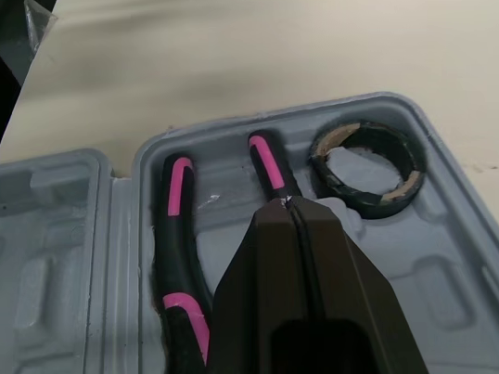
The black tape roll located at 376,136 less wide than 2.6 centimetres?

no

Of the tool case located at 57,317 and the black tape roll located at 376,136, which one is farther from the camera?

the black tape roll

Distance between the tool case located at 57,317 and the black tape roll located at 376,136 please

14.0 centimetres

